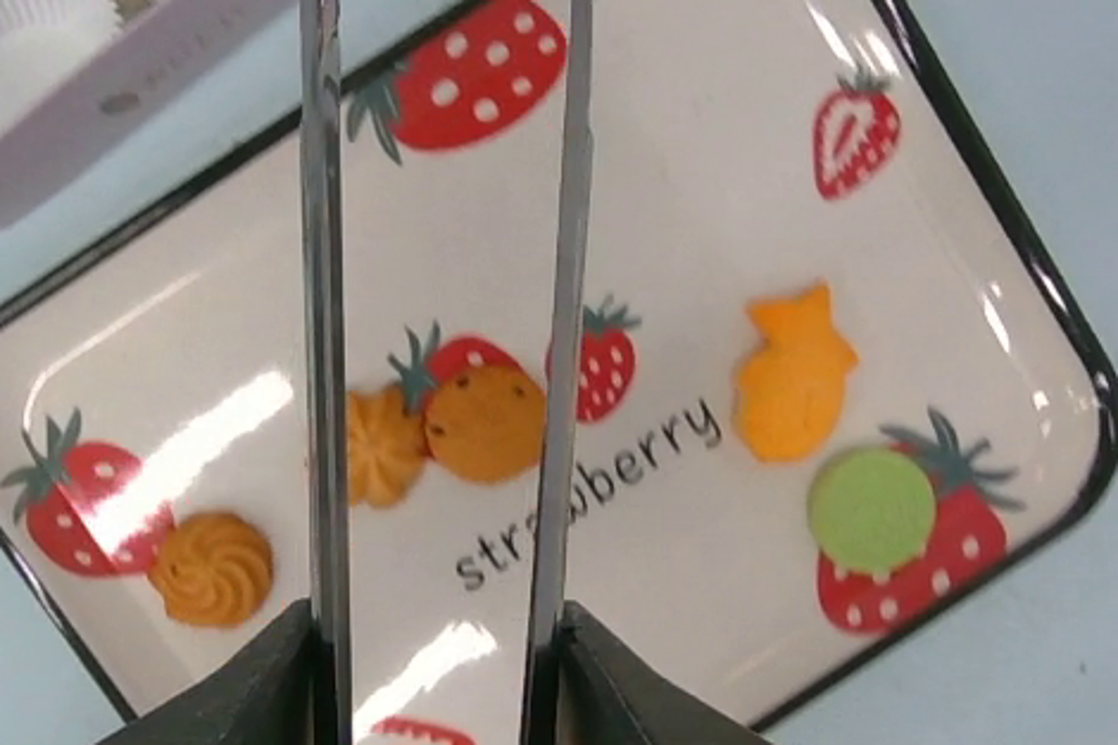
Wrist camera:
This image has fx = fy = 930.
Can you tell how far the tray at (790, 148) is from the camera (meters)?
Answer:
0.325 m
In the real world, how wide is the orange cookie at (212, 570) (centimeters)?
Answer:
4.1 cm
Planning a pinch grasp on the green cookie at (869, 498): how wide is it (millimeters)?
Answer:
45 mm
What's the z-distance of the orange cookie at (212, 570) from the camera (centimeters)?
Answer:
32.6 cm
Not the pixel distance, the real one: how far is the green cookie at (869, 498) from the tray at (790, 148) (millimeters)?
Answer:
127 mm
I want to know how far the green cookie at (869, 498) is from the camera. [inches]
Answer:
13.0 in
